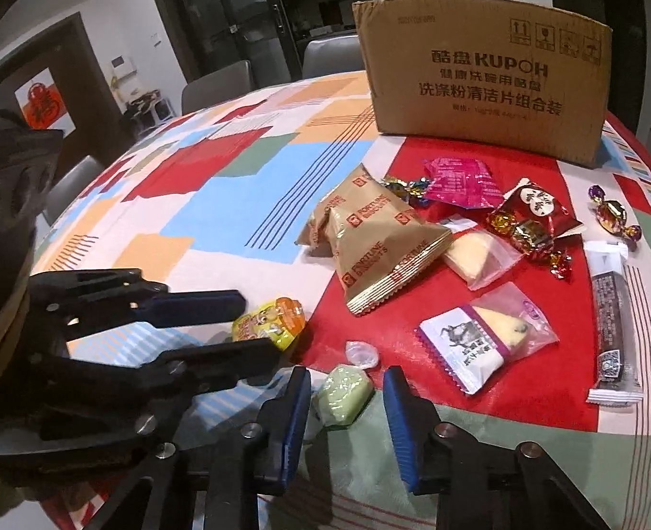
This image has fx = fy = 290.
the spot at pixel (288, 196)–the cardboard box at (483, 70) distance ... 0.207 m
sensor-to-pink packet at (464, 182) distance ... 0.169 m
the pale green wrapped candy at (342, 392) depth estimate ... 0.115 m
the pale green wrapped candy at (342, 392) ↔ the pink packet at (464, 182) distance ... 0.145 m
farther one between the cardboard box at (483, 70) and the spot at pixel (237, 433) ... the cardboard box at (483, 70)
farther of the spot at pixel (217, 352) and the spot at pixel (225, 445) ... the spot at pixel (217, 352)
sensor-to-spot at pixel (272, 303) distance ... 0.151 m
